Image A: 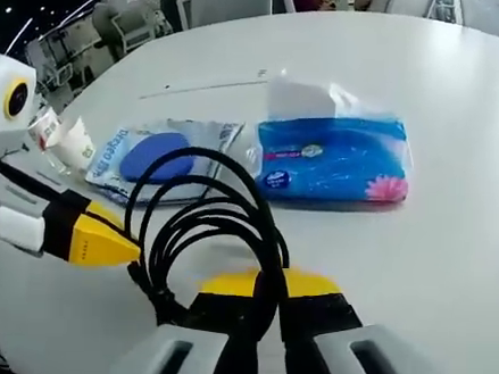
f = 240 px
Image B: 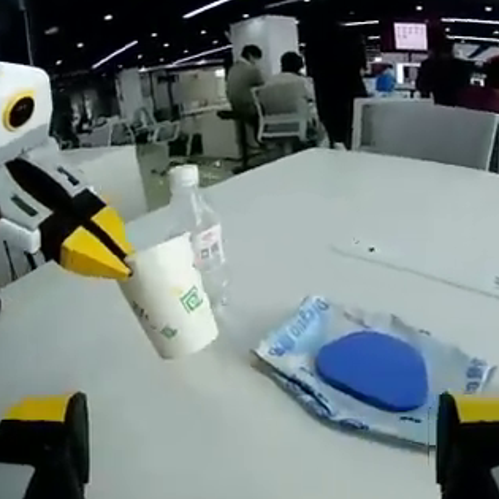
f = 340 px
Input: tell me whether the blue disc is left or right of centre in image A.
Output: left
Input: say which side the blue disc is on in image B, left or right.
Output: right
